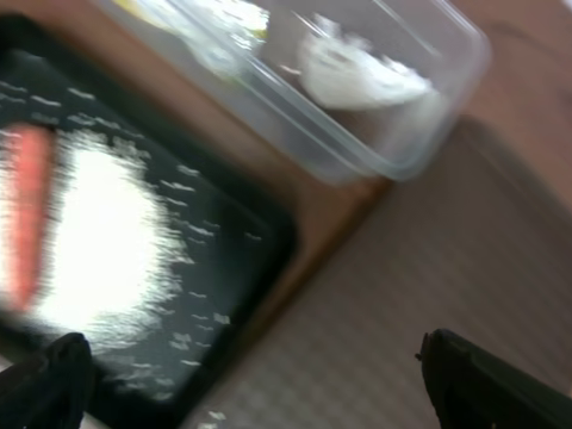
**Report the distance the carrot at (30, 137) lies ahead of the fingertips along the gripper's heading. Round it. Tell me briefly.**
Approximately 19 centimeters.

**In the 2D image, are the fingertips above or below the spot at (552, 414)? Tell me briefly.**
The fingertips appear above the spot at (552, 414) in the 2D image.

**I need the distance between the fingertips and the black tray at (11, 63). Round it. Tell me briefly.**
31 centimeters from the fingertips.

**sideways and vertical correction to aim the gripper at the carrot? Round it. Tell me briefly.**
Translate 15 centimeters to the left and 0 centimeters up.

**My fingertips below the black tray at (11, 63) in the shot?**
Yes.

